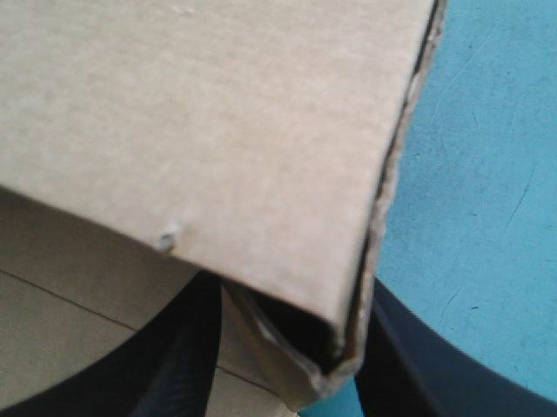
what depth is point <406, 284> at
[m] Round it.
Approx. 0.26 metres

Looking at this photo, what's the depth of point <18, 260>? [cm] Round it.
Approx. 28 centimetres

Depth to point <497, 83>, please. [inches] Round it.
Approx. 12 inches

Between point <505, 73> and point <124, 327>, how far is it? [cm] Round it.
Approx. 30 centimetres

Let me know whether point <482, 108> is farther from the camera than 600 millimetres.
No

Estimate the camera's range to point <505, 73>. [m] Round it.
Approx. 0.29 metres

